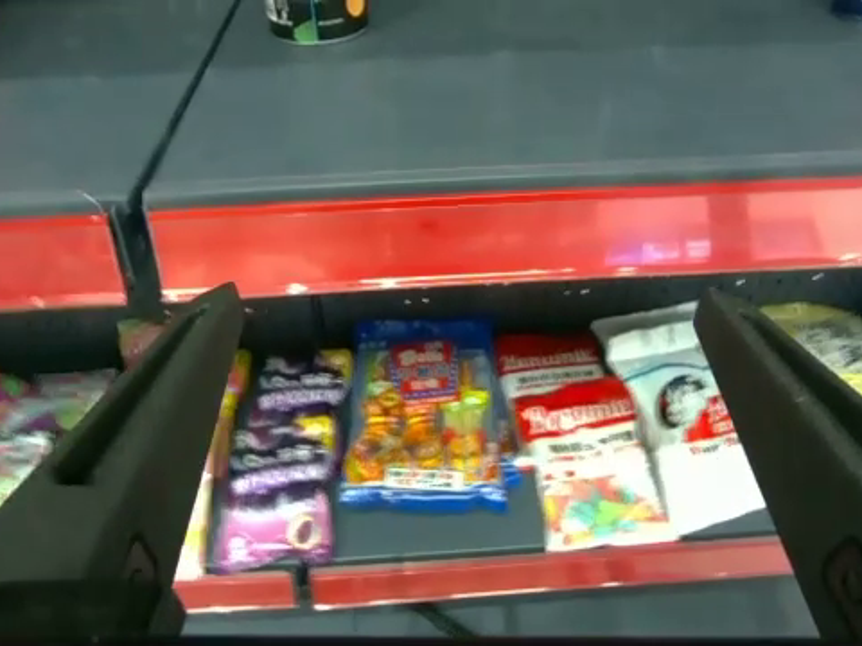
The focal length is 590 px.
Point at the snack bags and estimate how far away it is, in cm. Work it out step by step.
Location: (421, 413)
Endpoints: (353, 411), (506, 420)
Apparent size = sqrt((506 - 353)**2 + (420 - 411)**2) = 153 px
Physical size ~ 16.2 cm
Distance from the camera = focal length * physical size / apparent size = 590 * 16.2 / 153 = 62.5 cm
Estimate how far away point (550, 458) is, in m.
0.58
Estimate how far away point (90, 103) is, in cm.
31.8
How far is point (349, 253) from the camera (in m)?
0.26
